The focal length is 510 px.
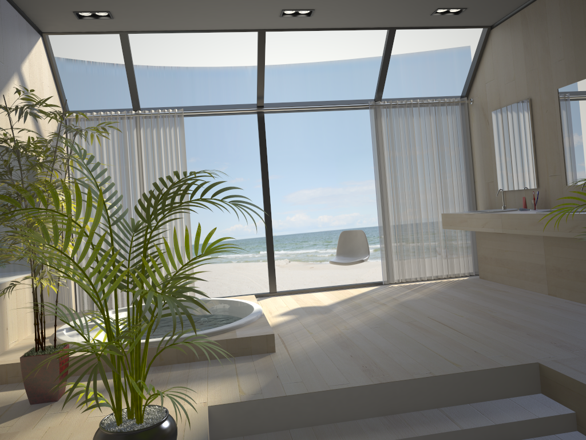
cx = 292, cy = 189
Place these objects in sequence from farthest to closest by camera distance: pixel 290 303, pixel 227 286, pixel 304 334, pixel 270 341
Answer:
pixel 227 286, pixel 290 303, pixel 304 334, pixel 270 341

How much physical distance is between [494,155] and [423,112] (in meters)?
0.92

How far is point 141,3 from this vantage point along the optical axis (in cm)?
424

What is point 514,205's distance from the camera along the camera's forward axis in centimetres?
526

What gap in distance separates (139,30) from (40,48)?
91cm

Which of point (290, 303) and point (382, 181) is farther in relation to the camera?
point (382, 181)

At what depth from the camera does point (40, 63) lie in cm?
464

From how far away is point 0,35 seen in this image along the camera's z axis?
148 inches

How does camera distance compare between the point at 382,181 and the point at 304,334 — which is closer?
the point at 304,334

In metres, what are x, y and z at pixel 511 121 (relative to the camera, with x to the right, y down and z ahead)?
(2.24, -0.70, 5.17)

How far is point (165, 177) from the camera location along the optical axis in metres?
5.40

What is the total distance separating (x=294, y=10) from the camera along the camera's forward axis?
461 cm

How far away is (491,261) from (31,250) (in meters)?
4.53

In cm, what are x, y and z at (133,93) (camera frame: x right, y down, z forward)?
(-167, -100, 531)

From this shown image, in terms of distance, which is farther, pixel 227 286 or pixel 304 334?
pixel 227 286

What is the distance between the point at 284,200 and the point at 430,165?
10316 mm

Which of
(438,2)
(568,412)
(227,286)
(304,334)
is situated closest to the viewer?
(568,412)

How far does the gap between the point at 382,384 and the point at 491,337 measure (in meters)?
1.12

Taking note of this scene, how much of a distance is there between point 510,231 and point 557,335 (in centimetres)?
127

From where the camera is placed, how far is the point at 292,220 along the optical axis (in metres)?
16.0

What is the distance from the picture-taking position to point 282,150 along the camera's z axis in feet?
52.7

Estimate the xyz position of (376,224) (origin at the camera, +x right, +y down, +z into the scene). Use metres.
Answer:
(2.62, 1.09, 15.92)

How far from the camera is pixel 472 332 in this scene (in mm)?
3570
